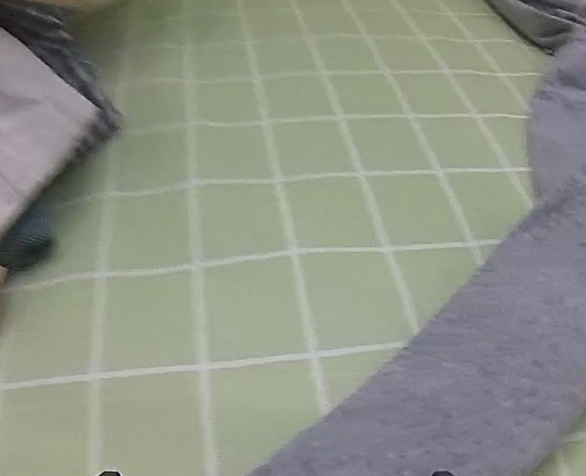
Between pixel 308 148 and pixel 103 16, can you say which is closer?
pixel 308 148

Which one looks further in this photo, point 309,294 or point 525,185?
point 525,185

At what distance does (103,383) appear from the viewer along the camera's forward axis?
0.178 m

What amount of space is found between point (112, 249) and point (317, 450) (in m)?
0.119

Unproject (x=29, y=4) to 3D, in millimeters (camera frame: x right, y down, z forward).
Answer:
(-127, -123, 250)

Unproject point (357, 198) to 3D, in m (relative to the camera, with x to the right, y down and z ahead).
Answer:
(0.027, -0.017, 0.241)

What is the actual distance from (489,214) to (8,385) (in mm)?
201

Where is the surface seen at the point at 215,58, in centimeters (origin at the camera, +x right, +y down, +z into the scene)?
(-4.4, -10.8, 33.0)

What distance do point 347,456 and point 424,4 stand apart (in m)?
0.355

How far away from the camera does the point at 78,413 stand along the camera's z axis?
0.558ft

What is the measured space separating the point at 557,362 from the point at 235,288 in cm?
11.4

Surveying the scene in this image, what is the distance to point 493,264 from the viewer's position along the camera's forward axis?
0.193 meters

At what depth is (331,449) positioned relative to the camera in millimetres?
149

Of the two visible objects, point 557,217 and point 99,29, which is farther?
point 99,29

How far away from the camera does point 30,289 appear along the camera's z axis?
0.206 meters

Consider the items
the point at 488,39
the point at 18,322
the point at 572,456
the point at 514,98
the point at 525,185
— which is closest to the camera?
the point at 572,456

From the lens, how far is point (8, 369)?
0.594ft

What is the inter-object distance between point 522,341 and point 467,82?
0.635 feet

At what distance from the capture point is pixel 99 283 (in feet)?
0.683

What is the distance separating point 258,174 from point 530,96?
17.5cm

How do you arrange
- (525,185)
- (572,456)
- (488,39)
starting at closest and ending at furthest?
(572,456) < (525,185) < (488,39)

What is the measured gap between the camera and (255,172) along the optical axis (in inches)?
9.96

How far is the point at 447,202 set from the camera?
0.241 metres
